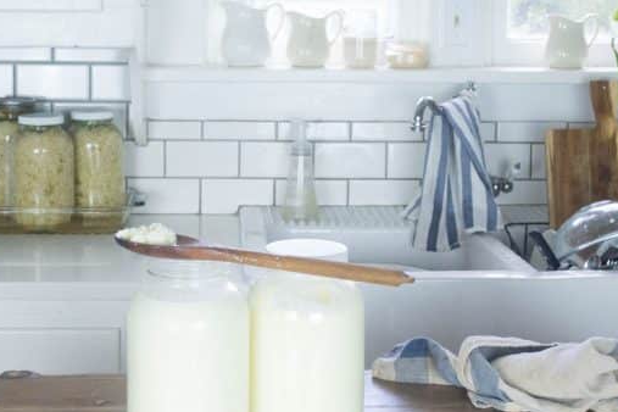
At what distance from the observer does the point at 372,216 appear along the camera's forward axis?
9.37 feet

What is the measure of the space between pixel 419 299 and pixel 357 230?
19.5 inches

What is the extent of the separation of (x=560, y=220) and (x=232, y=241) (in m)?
0.78

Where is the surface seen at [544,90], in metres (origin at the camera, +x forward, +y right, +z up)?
(2.94, 0.57, 0.28)

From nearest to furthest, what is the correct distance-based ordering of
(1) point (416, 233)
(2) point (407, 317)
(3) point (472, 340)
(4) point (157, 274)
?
(4) point (157, 274)
(3) point (472, 340)
(2) point (407, 317)
(1) point (416, 233)

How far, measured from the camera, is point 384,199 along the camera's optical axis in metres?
2.97

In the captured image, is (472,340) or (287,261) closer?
(287,261)

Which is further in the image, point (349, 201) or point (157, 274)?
point (349, 201)

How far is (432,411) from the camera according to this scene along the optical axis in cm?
147

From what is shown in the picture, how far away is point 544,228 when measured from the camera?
2847 mm

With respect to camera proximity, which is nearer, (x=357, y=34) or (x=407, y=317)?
(x=407, y=317)

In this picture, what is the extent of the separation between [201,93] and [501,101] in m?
0.73

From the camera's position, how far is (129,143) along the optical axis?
2890mm

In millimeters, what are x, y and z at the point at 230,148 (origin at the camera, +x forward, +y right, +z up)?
(2921, -189, 140)

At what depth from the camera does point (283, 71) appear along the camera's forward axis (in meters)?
2.79

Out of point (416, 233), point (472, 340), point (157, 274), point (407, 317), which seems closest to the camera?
point (157, 274)

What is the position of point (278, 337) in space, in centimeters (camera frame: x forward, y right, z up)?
(128, -3, -14)

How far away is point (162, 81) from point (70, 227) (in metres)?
0.42

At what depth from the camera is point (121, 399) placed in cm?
151

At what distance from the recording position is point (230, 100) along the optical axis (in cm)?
290

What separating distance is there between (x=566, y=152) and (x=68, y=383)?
1.61m

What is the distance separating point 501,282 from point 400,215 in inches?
22.8

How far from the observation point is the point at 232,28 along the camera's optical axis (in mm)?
2810
